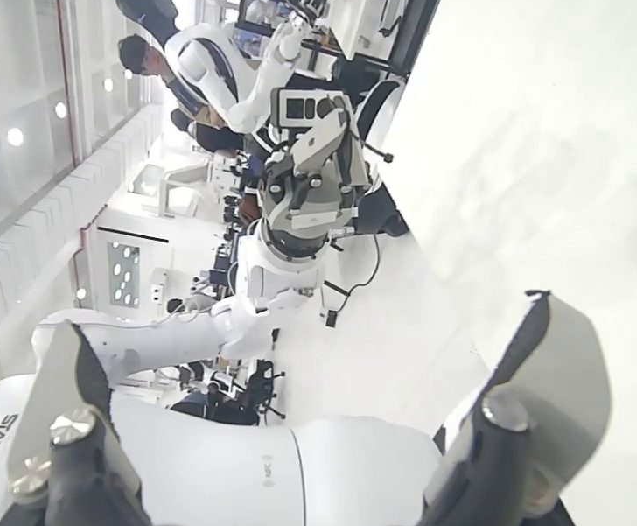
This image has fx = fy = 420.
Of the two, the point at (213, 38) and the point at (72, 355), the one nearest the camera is the point at (72, 355).
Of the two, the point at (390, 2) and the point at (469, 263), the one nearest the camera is the point at (469, 263).
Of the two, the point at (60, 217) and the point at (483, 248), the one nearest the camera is the point at (483, 248).
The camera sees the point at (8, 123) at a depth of 4.11 m.
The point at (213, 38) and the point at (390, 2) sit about 1.77 m from each other.
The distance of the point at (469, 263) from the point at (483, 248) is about 0.02 m.
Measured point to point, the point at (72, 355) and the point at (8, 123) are 5.36 m apart.
